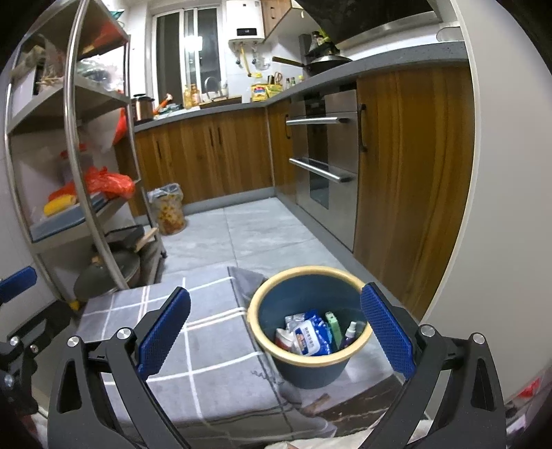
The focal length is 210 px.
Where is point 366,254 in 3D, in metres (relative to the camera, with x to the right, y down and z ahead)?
(0.322, 0.092, 0.709)

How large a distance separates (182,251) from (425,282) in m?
1.162

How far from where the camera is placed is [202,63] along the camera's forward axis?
163.8cm

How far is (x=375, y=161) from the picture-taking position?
553 mm

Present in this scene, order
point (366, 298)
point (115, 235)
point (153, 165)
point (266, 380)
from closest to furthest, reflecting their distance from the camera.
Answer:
point (366, 298) < point (266, 380) < point (115, 235) < point (153, 165)

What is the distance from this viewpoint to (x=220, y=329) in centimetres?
40.2

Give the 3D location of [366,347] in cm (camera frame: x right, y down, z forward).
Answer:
(27.4, 36.2, 52.8)

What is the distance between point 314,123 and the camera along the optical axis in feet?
2.492

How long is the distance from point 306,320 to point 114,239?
904 mm

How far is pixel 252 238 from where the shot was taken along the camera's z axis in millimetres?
1211

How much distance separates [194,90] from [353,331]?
227.7cm

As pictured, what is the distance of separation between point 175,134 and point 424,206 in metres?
1.554

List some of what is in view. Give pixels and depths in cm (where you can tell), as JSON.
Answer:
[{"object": "blue bin", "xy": [310, 345], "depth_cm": 46.4}, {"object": "steel oven", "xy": [324, 155], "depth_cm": 83.8}, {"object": "bag-lined waste basket", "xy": [169, 210], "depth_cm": 127.2}, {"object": "wooden cabinets", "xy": [214, 159], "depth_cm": 149.6}, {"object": "green packet", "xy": [333, 325], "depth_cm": 46.9}, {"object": "metal shelf rack", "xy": [69, 137]}]

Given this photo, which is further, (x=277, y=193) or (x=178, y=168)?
(x=277, y=193)

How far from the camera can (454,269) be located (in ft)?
0.869

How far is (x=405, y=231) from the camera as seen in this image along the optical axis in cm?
49.9

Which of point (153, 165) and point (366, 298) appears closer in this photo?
point (366, 298)

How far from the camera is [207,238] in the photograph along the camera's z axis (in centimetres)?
125.3
